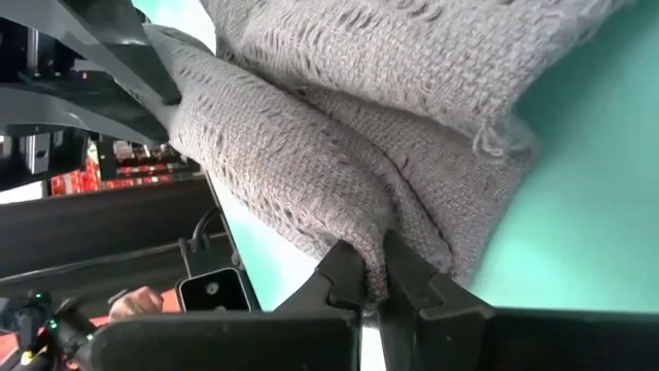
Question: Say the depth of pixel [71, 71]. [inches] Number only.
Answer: 6.3

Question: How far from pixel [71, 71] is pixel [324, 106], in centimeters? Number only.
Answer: 13.0

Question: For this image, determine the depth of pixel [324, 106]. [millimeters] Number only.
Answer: 128

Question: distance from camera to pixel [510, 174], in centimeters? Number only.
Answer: 10.0

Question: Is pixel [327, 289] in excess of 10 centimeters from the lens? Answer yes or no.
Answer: no

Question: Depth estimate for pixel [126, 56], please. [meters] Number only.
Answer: 0.136

